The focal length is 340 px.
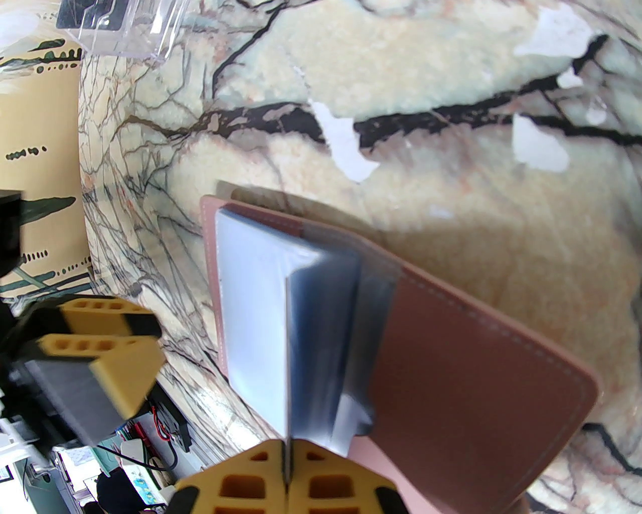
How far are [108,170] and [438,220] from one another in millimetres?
316

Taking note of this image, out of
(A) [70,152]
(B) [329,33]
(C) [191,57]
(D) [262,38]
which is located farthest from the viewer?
(A) [70,152]

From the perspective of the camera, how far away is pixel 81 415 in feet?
0.405

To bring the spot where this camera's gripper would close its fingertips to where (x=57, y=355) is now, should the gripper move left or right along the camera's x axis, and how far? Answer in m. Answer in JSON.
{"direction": "left", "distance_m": 0.106}

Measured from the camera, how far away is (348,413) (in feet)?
0.361

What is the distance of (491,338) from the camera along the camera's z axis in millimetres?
64

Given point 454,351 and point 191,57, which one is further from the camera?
point 191,57

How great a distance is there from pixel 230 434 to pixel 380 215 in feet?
0.688

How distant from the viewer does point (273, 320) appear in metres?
0.118

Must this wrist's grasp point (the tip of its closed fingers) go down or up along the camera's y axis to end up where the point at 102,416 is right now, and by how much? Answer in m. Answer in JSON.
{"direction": "down", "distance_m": 0.026}

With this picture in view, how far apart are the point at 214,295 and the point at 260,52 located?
114mm

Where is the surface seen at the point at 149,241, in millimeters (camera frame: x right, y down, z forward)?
(-106, -14, 239)

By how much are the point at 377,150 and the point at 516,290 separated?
5.3 centimetres

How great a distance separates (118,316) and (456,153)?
18.3 centimetres

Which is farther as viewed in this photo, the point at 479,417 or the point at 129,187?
the point at 129,187

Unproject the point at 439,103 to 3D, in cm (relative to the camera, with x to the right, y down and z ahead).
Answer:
(3.7, -3.9, 7.0)

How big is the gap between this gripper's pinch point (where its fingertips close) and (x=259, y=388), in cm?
5.4

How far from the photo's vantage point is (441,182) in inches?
3.03

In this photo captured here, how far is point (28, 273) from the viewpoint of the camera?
18.73 inches

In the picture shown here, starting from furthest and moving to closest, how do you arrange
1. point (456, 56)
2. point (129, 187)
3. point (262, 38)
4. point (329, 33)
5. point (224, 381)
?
point (129, 187) > point (224, 381) > point (262, 38) > point (329, 33) > point (456, 56)

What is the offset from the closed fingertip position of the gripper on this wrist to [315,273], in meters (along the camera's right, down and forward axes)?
(0.005, -0.045, 0.005)

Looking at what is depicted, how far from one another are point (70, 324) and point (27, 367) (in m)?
0.056

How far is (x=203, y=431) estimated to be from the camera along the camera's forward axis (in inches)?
10.89

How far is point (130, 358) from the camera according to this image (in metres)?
0.138

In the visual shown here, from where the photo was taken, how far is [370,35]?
77 mm

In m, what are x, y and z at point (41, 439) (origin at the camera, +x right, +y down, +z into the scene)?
(-0.130, 0.095, 0.116)

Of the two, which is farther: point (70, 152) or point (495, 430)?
point (70, 152)
